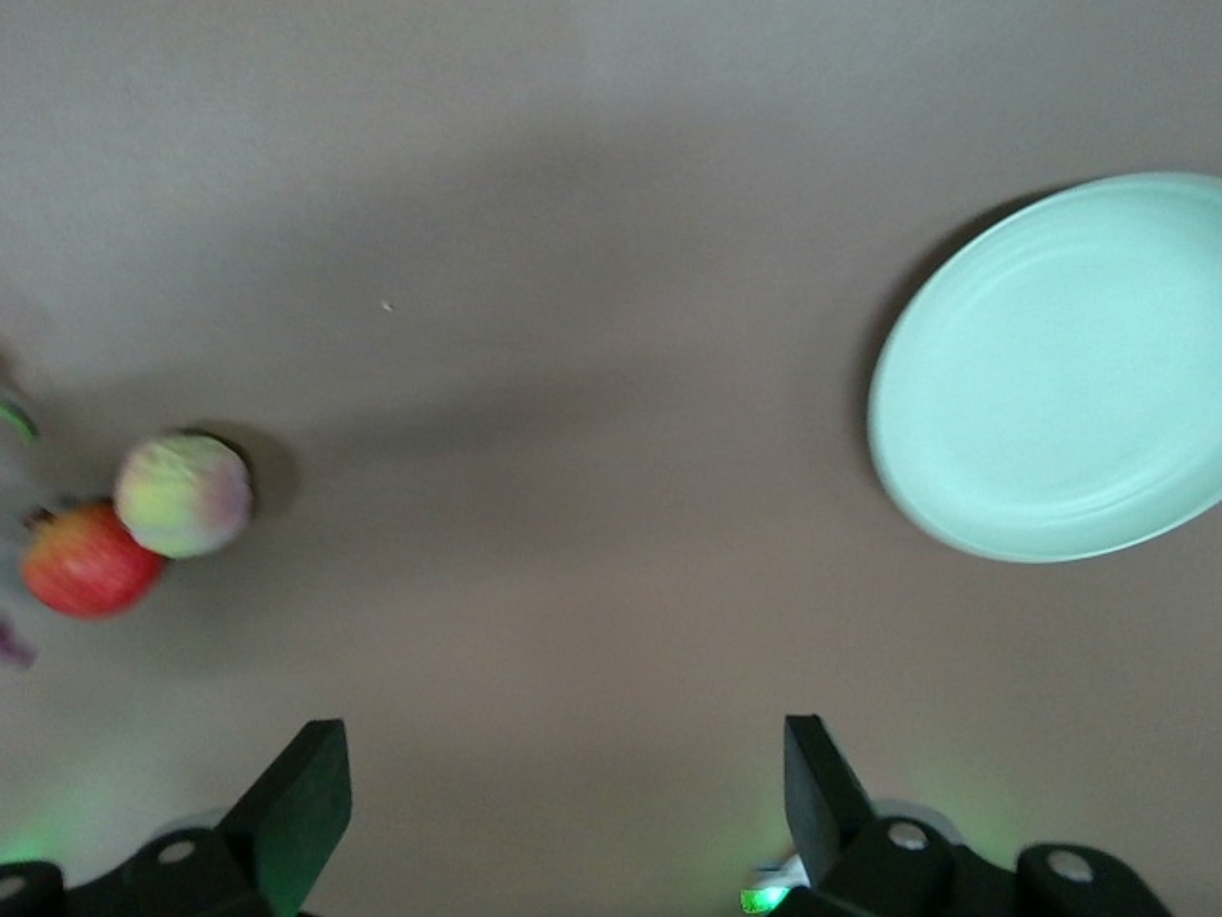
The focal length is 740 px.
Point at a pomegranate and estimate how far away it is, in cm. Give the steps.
Position in the image: (86, 558)
Edges: (43, 520), (128, 608)
Apparent size = √((128 − 43)² + (608 − 520)²) = 122 px
True size ≈ 8.0 cm
Distance = focal length × true size ÷ apparent size = 740 × 8.0 ÷ 122 = 48.5 cm
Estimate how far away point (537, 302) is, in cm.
43.0
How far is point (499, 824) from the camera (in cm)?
66.3
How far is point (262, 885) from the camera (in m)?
0.114
